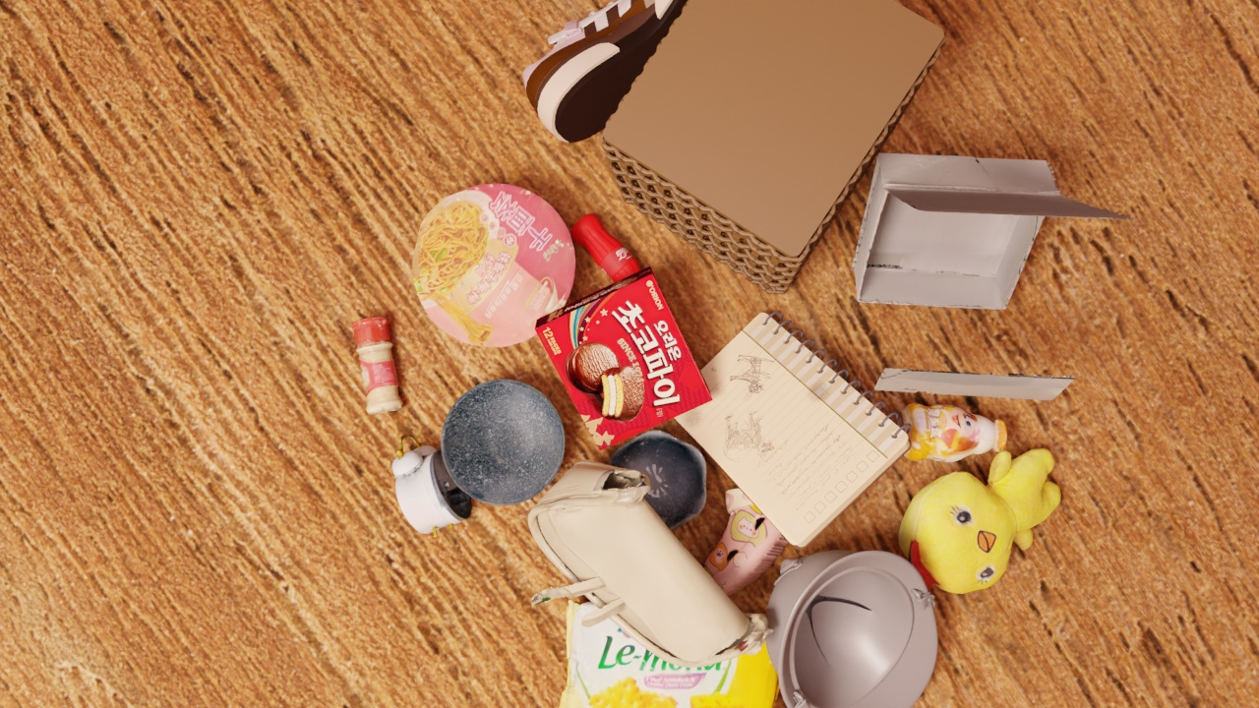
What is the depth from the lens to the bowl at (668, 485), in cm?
99.0
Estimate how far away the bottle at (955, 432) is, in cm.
96.5
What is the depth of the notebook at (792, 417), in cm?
94.8
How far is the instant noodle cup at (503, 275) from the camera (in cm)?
100.6
